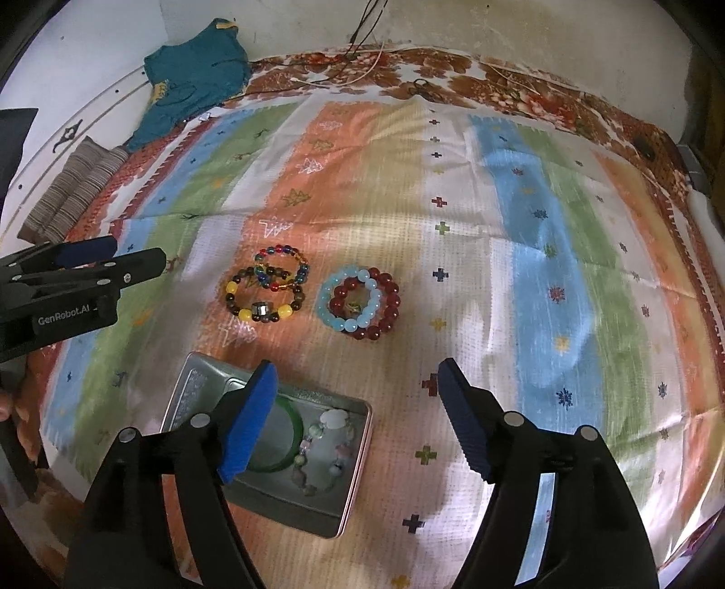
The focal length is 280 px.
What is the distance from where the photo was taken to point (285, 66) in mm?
643

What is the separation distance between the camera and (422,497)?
165mm

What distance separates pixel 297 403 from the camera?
215 millimetres

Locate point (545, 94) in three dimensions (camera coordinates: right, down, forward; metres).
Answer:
(0.531, -0.583, 0.510)

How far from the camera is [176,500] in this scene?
0.16m

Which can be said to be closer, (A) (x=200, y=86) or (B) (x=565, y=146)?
(B) (x=565, y=146)

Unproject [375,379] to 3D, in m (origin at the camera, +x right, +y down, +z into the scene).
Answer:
(0.011, 0.071, 0.230)

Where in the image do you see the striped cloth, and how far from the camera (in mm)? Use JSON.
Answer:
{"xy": [521, 254], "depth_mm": 279}

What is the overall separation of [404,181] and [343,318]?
212 mm

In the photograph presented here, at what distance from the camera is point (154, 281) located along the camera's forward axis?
0.954ft

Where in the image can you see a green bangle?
(297, 435)

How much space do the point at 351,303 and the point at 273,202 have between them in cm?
19.3

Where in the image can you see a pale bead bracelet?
(326, 449)

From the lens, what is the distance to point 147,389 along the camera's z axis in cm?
21.4

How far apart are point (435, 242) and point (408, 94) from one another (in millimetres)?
483

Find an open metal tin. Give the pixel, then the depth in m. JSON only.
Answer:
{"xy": [317, 508], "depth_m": 0.171}

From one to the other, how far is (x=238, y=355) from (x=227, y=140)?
466mm

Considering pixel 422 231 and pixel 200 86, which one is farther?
pixel 200 86

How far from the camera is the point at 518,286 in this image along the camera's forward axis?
0.26m

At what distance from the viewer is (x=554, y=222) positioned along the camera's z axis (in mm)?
304

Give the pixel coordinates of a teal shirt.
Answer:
(195, 77)
